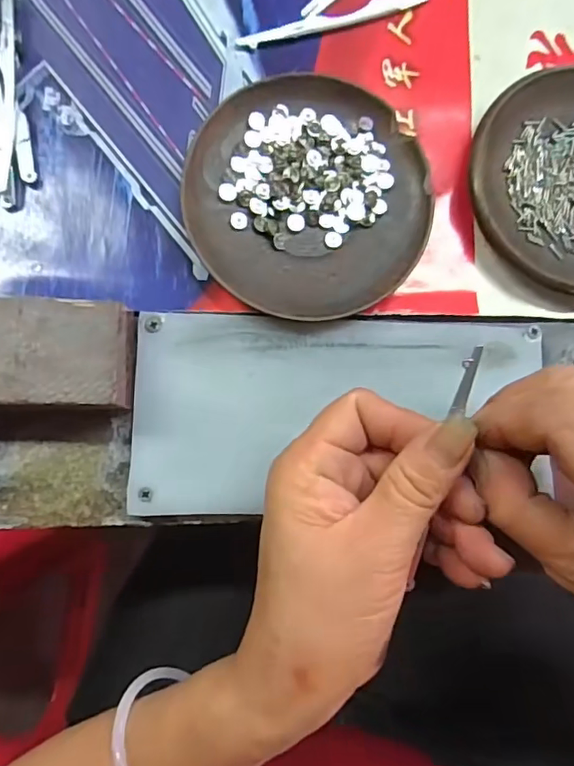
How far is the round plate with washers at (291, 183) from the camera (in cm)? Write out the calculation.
Edges: (181, 198), (433, 198)
Real size ≈ 12.2 cm
Apparent size = 433 - 181 = 252 px
Focal length ≈ 530 px
Depth = focal length * real size / apparent size = 530 * 12.2 / 252 = 25.7 cm
